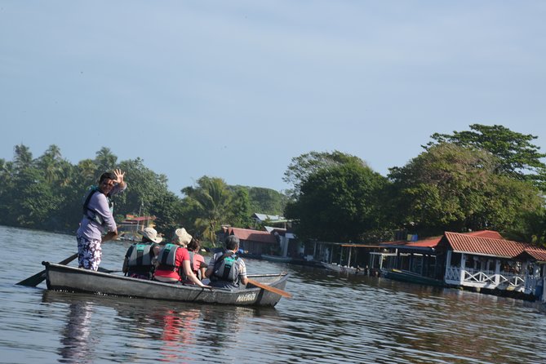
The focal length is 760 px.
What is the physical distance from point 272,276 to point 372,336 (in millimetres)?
5564

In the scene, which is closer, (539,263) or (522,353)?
(522,353)

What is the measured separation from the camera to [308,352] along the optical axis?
1213 centimetres

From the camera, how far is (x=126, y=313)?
529 inches

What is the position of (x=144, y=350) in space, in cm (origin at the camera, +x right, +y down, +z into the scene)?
(-168, 219, 994)

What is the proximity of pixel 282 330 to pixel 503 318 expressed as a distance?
13.8m

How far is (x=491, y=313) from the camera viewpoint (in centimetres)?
2789

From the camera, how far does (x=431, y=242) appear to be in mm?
57500

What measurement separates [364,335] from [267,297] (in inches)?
138

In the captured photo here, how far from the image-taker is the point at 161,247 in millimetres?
16266

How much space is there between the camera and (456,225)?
2537 inches

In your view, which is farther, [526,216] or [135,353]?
[526,216]

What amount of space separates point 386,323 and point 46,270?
8.46 meters

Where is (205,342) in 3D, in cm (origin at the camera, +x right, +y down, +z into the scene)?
(-103, 243, 1157)

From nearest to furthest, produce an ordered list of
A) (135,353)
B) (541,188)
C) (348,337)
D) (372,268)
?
(135,353), (348,337), (372,268), (541,188)

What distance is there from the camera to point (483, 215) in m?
63.6

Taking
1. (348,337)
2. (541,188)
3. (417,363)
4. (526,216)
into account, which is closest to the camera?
(417,363)

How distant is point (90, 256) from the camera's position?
14336 mm

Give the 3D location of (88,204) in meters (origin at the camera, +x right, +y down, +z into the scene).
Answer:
(-3.26, 0.40, 13.50)

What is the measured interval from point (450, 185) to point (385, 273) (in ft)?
30.6

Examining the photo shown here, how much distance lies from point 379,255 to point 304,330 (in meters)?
58.8

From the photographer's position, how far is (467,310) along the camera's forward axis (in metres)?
28.3
